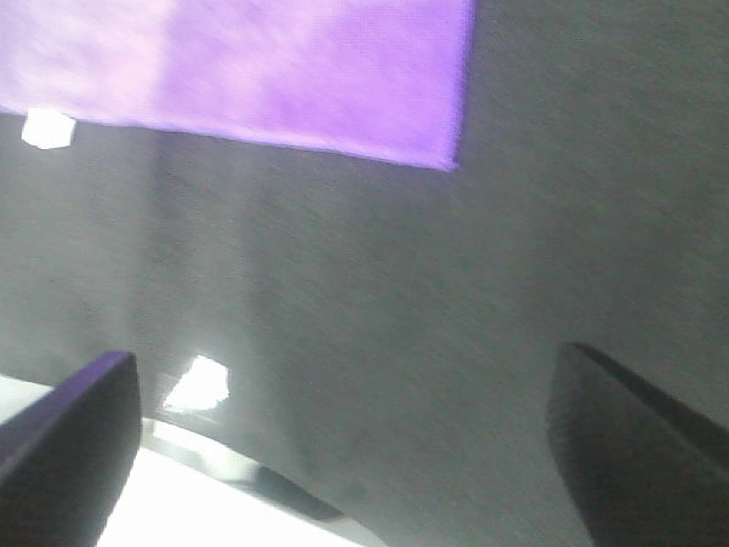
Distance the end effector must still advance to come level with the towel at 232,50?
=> 26.2 cm
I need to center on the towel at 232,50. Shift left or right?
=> left
